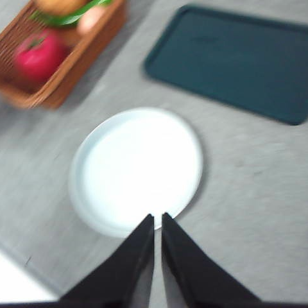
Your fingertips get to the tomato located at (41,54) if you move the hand 190 millimeters to the left, 51 millimeters up and 402 millimeters forward.
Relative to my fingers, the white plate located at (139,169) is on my left.
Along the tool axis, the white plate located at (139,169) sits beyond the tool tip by 266 millimeters.
